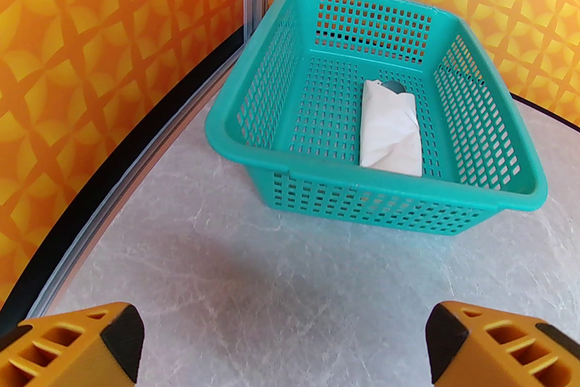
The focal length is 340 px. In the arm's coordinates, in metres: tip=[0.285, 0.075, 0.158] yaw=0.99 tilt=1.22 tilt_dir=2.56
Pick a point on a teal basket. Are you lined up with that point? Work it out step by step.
Teal basket: at (284, 116)
Where the gripper would land if it went straight down: (256, 364)
Offset right in the picture ~ 0.032 m
Offset up in the picture ~ 0.256 m
Picture right, in the arm's axes = (cos(yaw), sin(yaw)) = (cos(0.99), sin(0.99)) = (0.549, 0.836)
Picture up, in the arm's axes = (-sin(yaw), cos(yaw)) = (-0.836, 0.549)
Move = offset right * picture right + offset up * picture up = 0.032 * (0.549, 0.836) + 0.256 * (-0.836, 0.549) = (-0.196, 0.167) m
New position = tip + move = (0.285, 0.075) + (-0.196, 0.167) = (0.089, 0.242) m
Length of the move = sqrt((-0.196)**2 + 0.167**2) = 0.257 m
Lined up (within 0.02 m)? 0.257 >= 0.02, so no
